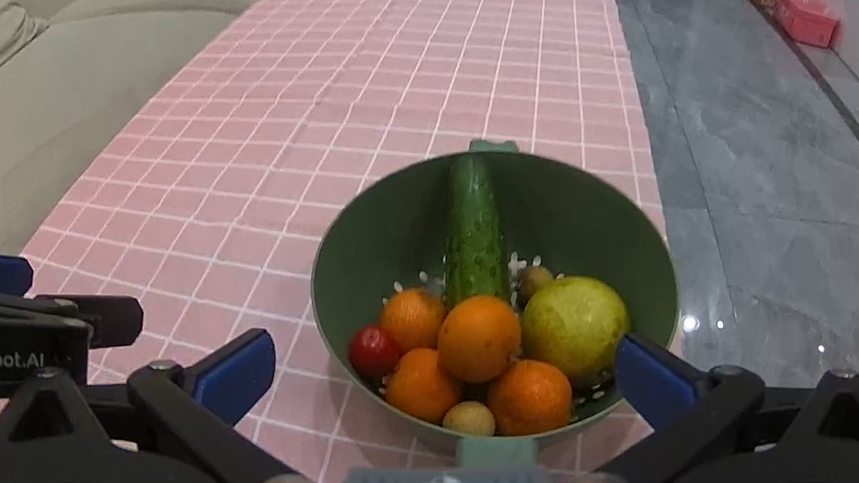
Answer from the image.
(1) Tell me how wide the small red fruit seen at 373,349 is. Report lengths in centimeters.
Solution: 2.8
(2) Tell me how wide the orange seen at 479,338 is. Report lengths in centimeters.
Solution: 4.2
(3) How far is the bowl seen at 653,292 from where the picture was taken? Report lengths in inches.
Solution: 11.0
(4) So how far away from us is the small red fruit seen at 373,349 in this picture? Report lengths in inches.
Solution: 10.9
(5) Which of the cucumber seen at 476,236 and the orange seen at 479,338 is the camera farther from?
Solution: cucumber
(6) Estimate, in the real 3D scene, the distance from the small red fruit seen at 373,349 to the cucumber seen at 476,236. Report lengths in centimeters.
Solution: 8.9
